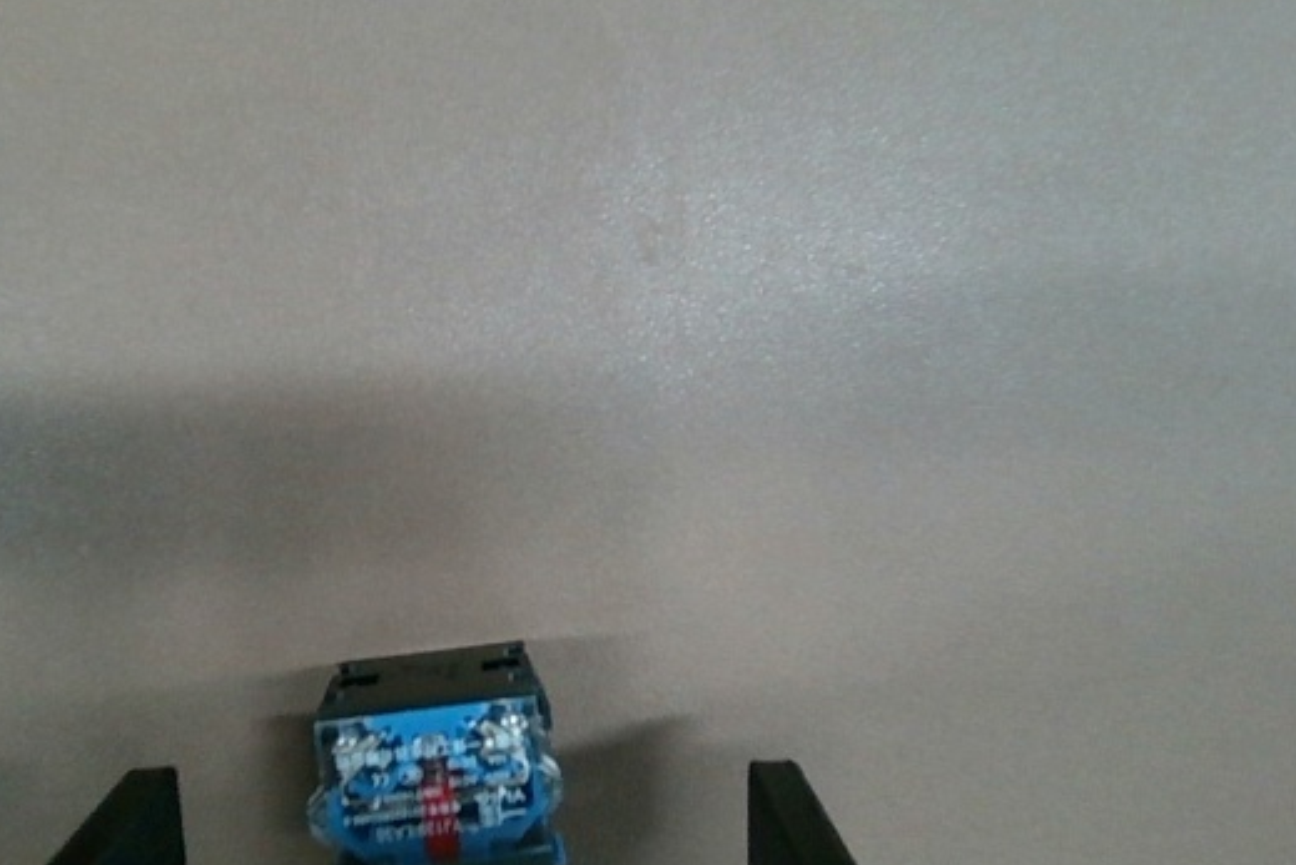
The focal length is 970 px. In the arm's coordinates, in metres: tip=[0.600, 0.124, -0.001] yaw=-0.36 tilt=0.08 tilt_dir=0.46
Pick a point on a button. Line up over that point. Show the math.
Button: at (432, 788)
Where the gripper would land: (466, 781)
Gap right in the picture ~ -0.005 m
Gap up in the picture ~ 0.009 m
Picture right, in the arm's axes = (cos(yaw), sin(yaw)) = (cos(-0.36), sin(-0.36)) = (0.936, -0.352)
Picture up, in the arm's axes = (-sin(yaw), cos(yaw)) = (0.352, 0.936)
Move = gap right * picture right + gap up * picture up = -0.005 * (0.936, -0.352) + 0.009 * (0.352, 0.936) = (-0.002, 0.010) m
New position = tip + move = (0.600, 0.124) + (-0.002, 0.010) = (0.598, 0.134) m
Length of the move = sqrt((-0.002)**2 + 0.010**2) = 0.010 m
Lined up before the move (within 0.02 m)? 0.010 < 0.02, so yes
